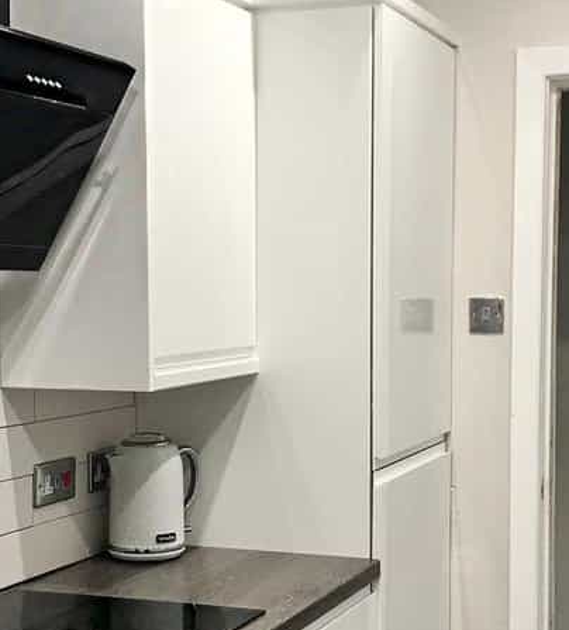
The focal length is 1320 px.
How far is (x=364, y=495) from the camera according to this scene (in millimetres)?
2918

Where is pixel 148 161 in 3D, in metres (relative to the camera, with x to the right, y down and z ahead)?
(-0.25, -0.29, 2.46)

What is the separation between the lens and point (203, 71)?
268 cm

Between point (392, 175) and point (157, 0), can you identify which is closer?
point (157, 0)

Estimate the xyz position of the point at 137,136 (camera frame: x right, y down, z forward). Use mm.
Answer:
(-274, -333, 2453)

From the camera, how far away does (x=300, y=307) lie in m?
2.96

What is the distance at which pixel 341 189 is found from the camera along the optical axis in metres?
2.90

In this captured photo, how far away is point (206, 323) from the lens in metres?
2.71

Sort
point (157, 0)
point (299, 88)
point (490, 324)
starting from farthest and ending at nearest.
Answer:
point (490, 324)
point (299, 88)
point (157, 0)

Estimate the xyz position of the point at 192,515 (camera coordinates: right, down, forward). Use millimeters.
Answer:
(-213, 460, 3084)

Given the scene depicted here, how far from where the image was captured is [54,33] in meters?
2.50

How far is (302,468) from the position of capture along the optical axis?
297 centimetres

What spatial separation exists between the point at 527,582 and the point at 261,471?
85 centimetres

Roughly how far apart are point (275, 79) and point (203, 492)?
96 centimetres

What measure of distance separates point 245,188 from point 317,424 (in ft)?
1.80

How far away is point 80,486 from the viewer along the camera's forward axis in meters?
2.89

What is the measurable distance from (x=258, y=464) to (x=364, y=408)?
0.95ft

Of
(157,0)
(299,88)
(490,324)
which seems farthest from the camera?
(490,324)

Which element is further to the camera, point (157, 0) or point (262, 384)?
point (262, 384)

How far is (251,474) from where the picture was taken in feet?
9.94

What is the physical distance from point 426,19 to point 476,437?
3.58 feet

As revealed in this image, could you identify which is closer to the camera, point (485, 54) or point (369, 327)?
point (369, 327)

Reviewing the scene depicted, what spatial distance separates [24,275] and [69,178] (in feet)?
0.87
